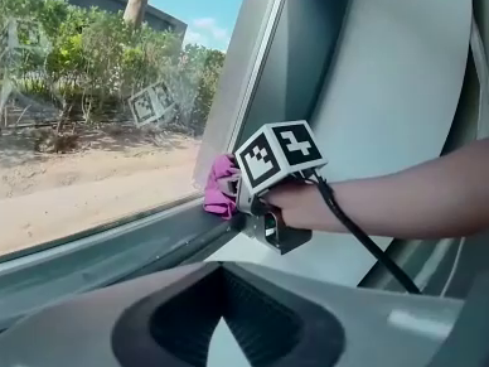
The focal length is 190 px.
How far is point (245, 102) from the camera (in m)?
0.372
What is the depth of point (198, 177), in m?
0.566
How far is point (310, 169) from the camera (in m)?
0.198
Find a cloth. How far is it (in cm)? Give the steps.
Position in the image: (222, 179)
Endpoints: (219, 214), (224, 155)
Size in the image = sqrt((224 - 219)^2 + (214 - 155)^2) = 59 px
Physical size ≈ 11.3 cm
Depth = focal length * physical size / size in the image = 190 * 11.3 / 59 = 36.4 cm
